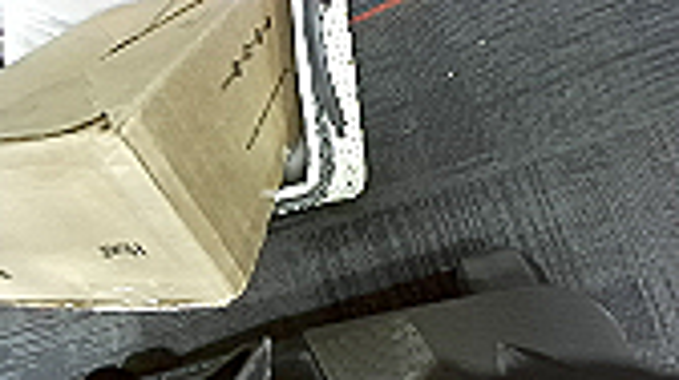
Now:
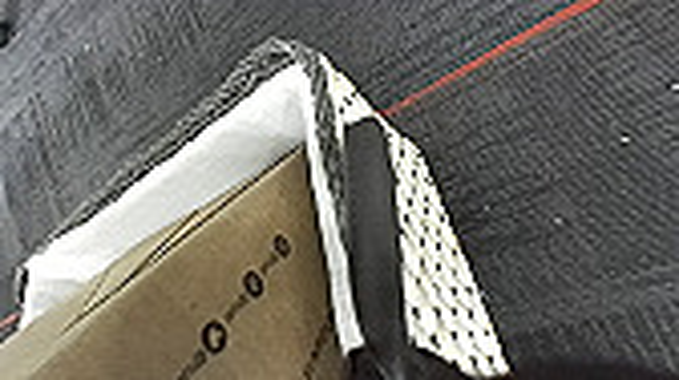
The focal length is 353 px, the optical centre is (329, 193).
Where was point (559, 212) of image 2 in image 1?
[408, 123]
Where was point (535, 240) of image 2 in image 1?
[392, 143]
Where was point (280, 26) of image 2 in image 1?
out of view
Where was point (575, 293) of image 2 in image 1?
[413, 180]
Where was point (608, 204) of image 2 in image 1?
[437, 118]
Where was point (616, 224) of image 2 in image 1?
[441, 132]
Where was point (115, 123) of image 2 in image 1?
hidden
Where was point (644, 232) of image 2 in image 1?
[456, 138]
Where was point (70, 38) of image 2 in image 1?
out of view
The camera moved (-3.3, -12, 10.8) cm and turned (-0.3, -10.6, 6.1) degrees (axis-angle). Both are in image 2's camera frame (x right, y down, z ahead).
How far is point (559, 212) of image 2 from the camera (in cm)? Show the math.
Match in image 1: (408, 123)
Lens distortion: small
Without the rotation = (408, 123) rotated by (0.3, 10.6, -6.1) degrees = (472, 105)
Shift in y = 105 - 212 = -107 px
Pixels from centre = 105 - 193 = -88 px
Depth = (focal length × move down - pixels from centre × move ahead) / shift = (353 × (-12) - (-88) × 10.8) / (-107) = (-4236 - (-950.4)) / (-107) = -3285.6 / (-107) = 30.7 cm
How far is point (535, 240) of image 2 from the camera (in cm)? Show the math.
Match in image 1: (392, 143)
Lens distortion: small
Without the rotation = (392, 143) rotated by (0.3, 10.6, -6.1) degrees = (456, 128)
Shift in y = 128 - 240 = -112 px
Pixels from centre = 128 - 193 = -65 px
Depth = (focal length × move down - pixels from centre × move ahead) / shift = (353 × (-12) - (-65) × 10.8) / (-112) = (-4236 - (-702)) / (-112) = -3534 / (-112) = 31.6 cm
